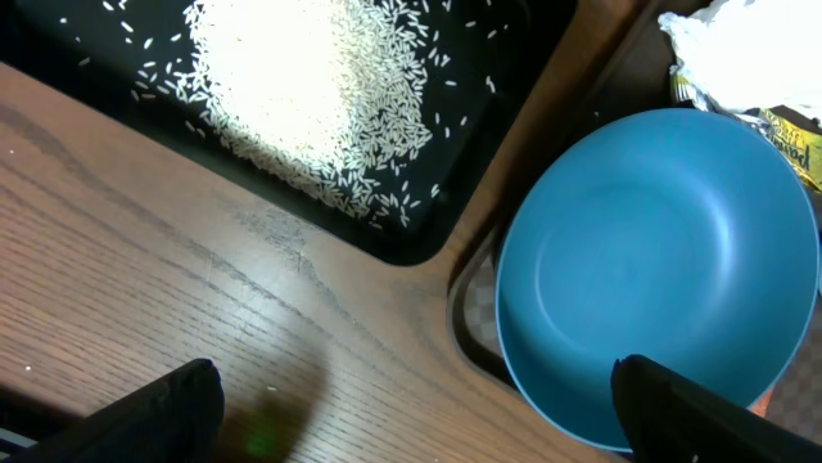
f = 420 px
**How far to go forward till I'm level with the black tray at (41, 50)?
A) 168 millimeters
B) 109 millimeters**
A

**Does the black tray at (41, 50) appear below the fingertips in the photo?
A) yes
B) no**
B

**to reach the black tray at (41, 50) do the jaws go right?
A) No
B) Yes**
A

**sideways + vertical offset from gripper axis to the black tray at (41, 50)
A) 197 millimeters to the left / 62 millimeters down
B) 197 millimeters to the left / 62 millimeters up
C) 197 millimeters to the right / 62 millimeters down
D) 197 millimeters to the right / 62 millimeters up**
B

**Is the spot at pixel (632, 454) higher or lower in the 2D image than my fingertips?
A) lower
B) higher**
A

